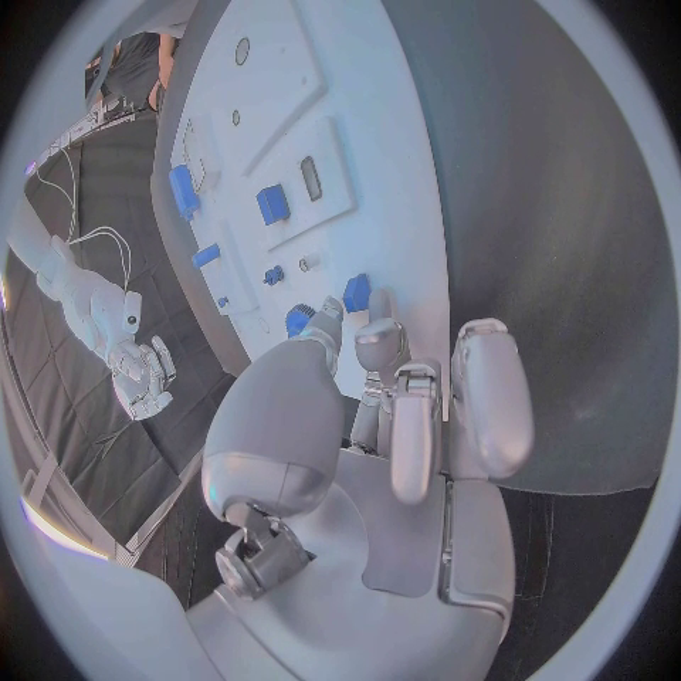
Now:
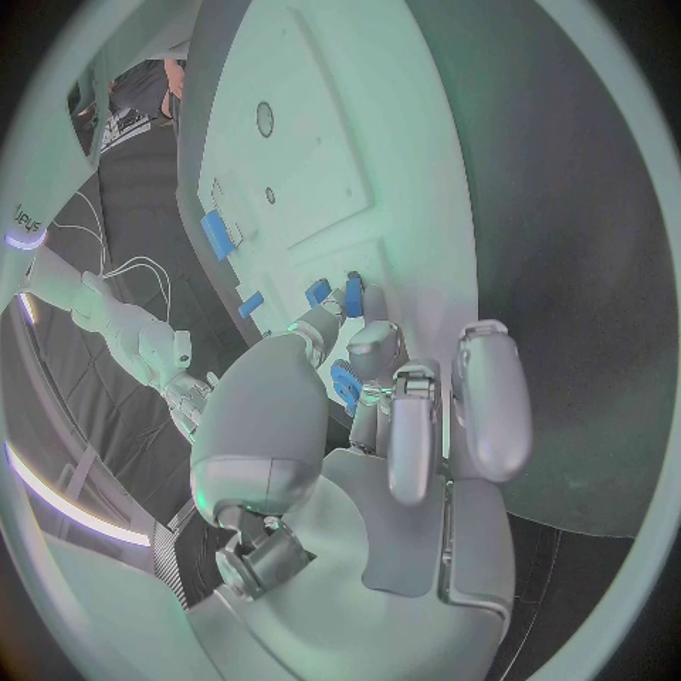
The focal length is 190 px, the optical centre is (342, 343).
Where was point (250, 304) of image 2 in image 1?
[203, 256]
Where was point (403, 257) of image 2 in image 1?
[355, 130]
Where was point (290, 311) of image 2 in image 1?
[245, 260]
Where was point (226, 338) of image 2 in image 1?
[189, 342]
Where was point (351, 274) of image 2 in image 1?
[304, 162]
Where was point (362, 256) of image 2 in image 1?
[315, 137]
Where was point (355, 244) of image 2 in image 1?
[309, 130]
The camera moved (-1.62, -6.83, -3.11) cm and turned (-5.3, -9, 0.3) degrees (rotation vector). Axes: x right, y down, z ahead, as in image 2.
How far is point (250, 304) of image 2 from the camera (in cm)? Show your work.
Same point in image 1: (203, 256)
Lens distortion: too large to triangulate
Estimated depth ≈ 24.9 cm
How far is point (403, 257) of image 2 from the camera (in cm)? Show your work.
Same point in image 1: (355, 130)
Lens distortion: too large to triangulate
Estimated depth ≈ 10.5 cm
